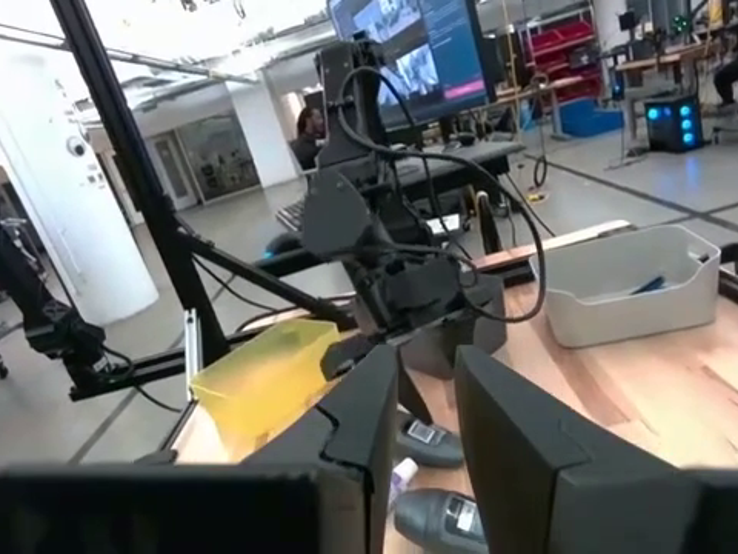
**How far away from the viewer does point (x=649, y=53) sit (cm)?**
Approximately 487.5 centimetres.

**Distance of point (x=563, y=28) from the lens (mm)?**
Approximately 5457 millimetres.

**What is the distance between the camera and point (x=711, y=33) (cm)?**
Approximately 408.1 centimetres.

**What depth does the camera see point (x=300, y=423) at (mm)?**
Approximately 71 millimetres.

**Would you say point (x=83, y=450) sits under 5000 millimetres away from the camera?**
Yep.

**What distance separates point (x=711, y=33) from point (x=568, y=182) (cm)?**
Approximately 161.4 centimetres.

